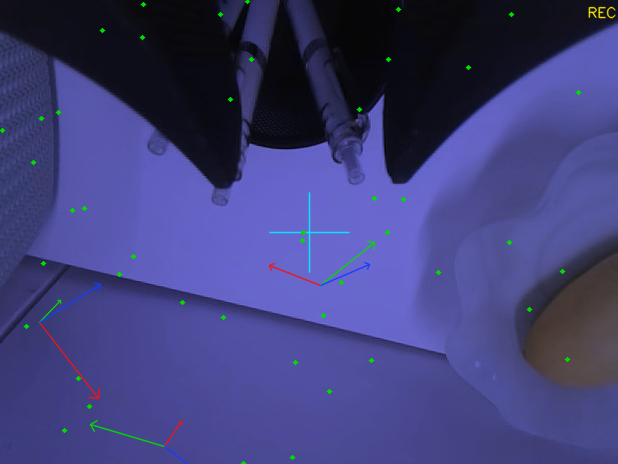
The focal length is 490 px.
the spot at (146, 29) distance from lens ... 6 centimetres
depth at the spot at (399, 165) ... 10 centimetres
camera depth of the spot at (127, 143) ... 29 centimetres
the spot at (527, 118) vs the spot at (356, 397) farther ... the spot at (356, 397)
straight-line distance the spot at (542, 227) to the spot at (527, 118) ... 8 centimetres
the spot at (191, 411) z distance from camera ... 28 centimetres
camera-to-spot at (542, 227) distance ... 30 centimetres
